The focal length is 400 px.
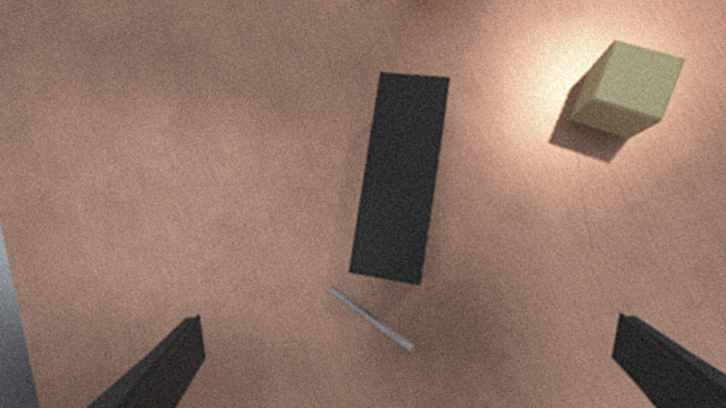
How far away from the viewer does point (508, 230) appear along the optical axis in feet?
0.702

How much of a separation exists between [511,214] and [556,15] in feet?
0.377

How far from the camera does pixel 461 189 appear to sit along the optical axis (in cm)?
22.1

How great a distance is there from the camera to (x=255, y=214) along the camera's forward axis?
0.785 ft

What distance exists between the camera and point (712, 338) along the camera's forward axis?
193mm

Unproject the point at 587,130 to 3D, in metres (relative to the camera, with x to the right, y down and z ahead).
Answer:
(0.120, -0.039, 0.213)

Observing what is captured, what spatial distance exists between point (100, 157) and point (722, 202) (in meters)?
0.361

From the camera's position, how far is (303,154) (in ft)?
0.782

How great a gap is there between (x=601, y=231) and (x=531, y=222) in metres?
0.035

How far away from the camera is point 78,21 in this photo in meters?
0.277

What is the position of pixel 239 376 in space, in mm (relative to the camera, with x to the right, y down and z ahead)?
(-72, 101, 230)

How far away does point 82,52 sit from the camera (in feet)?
0.898

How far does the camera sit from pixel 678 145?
0.205m

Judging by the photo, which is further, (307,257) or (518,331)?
(307,257)

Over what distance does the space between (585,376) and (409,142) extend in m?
0.148
